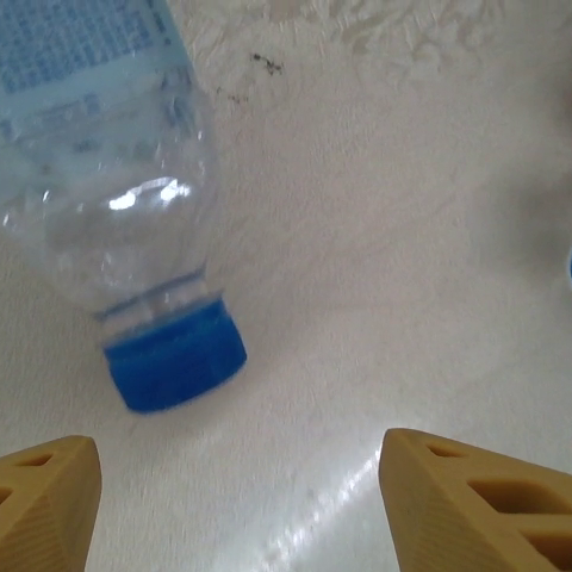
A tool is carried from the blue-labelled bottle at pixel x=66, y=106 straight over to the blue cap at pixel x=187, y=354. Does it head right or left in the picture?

right

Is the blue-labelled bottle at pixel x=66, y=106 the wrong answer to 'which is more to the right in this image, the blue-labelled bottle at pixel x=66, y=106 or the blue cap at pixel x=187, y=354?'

yes

